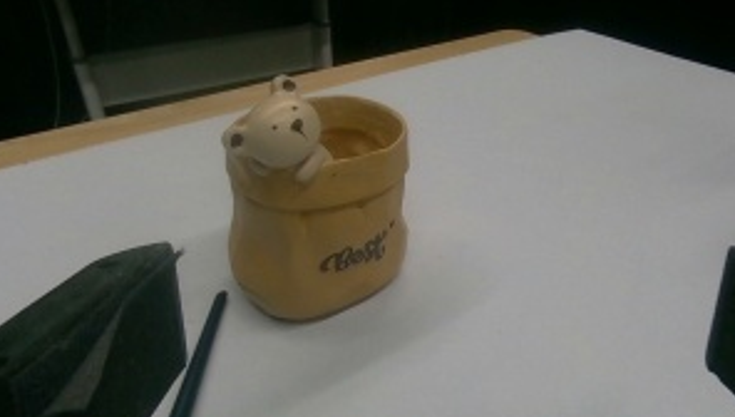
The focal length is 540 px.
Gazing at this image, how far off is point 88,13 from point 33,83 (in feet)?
0.842

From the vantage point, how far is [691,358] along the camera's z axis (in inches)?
8.67

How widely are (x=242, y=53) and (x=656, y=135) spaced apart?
5.226 ft

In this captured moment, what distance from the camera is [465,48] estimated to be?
645 mm

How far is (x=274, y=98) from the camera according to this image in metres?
0.196

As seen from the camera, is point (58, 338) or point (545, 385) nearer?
point (58, 338)

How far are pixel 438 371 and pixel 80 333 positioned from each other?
0.174 metres

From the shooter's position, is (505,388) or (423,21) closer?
(505,388)

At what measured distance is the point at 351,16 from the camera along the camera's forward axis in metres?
1.921

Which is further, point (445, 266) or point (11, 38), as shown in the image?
point (11, 38)

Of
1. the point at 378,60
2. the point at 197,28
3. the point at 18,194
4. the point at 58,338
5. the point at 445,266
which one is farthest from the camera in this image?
the point at 197,28

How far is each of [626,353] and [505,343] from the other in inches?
2.06

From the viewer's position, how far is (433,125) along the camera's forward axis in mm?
423

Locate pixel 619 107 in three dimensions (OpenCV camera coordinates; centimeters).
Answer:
(21.7, -8.6, 45.7)

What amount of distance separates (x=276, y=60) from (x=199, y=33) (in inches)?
10.69

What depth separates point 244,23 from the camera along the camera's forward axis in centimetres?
176.6

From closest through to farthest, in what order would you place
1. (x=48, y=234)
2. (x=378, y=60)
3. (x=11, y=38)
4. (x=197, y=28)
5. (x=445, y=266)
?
(x=445, y=266) → (x=48, y=234) → (x=378, y=60) → (x=11, y=38) → (x=197, y=28)

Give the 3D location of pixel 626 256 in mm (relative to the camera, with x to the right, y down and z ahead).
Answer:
(140, 26, 282)

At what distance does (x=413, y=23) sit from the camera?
1889 mm

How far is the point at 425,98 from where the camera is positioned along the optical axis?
47.2 centimetres

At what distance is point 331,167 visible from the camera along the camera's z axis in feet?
0.682

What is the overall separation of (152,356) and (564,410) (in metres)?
0.173

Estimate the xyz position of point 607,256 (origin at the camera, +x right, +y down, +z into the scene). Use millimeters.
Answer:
(129, 26, 282)
